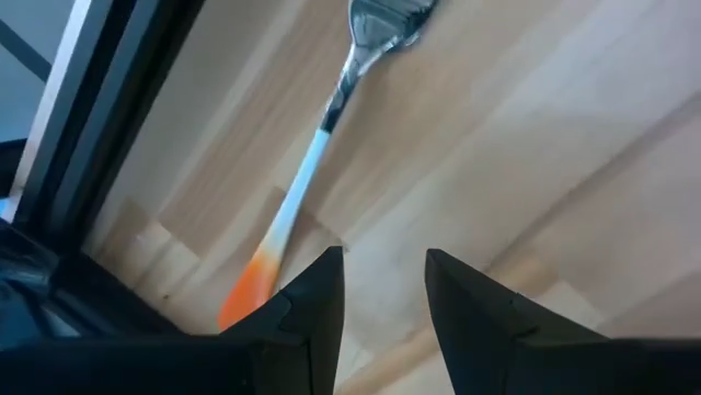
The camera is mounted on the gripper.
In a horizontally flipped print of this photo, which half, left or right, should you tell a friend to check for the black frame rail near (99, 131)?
right
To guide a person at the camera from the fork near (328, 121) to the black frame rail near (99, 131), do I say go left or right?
left
